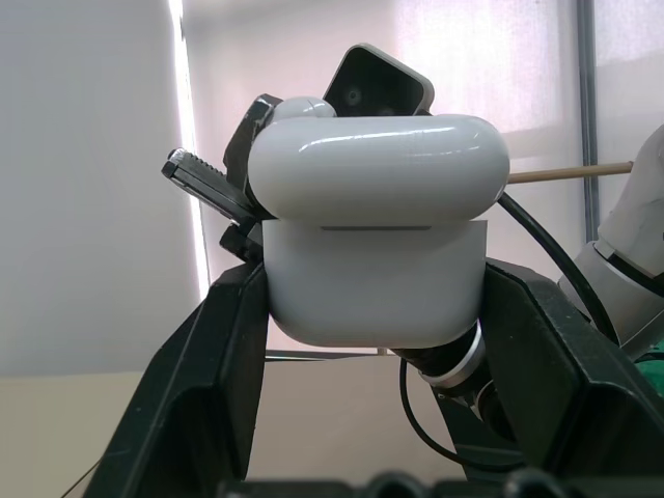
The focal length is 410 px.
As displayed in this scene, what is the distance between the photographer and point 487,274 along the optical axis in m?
0.087

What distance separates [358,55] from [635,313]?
219 mm

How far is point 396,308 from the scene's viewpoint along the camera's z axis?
0.089m

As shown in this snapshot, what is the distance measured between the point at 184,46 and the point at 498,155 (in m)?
1.213

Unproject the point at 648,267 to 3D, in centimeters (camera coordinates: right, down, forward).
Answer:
(18.0, 0.9, 22.9)

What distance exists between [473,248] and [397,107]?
11.7 cm

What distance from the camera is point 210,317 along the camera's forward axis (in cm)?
7.0

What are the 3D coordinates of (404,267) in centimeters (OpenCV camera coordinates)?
(1.5, 0.4, 8.7)

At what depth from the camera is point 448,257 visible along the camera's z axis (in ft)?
0.282

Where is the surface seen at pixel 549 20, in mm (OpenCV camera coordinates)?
(507, -539, 939)

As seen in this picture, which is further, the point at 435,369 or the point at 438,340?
the point at 435,369

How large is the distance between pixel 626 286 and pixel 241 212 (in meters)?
0.229

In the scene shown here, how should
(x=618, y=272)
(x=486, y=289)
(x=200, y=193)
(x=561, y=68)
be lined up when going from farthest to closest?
(x=561, y=68) → (x=618, y=272) → (x=200, y=193) → (x=486, y=289)

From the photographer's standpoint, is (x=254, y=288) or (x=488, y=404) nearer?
(x=254, y=288)

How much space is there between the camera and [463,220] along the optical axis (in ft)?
0.264

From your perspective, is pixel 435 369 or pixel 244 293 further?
pixel 435 369

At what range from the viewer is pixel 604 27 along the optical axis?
92.1cm

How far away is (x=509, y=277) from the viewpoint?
7.9 cm

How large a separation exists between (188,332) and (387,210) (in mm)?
41

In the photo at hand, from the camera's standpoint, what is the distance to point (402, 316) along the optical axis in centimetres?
9.0

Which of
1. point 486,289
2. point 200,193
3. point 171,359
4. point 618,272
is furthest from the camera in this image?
point 618,272

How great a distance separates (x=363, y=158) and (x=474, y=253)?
0.032 meters

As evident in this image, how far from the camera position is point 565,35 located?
939mm
